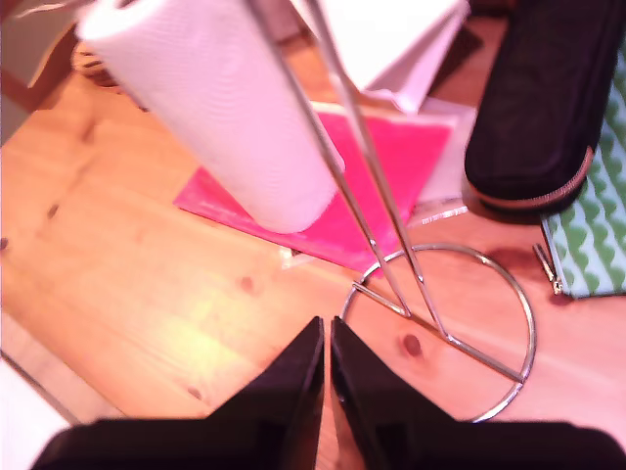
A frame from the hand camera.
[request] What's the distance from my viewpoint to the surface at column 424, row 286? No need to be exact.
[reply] It's 33 centimeters away.
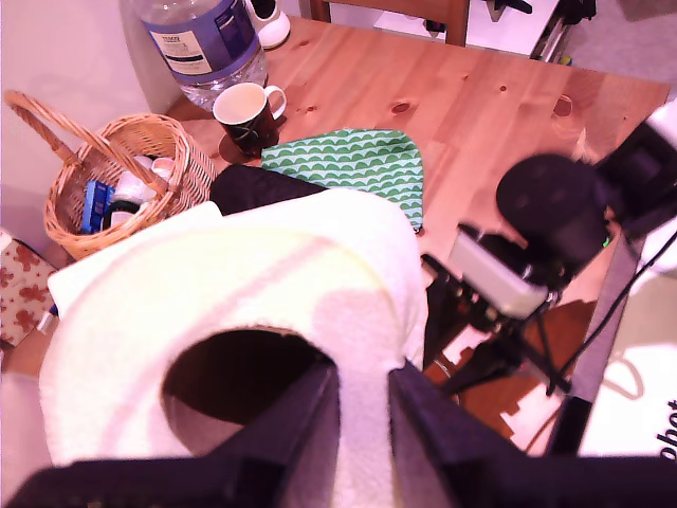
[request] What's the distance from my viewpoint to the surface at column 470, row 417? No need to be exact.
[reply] It's 9 centimeters away.
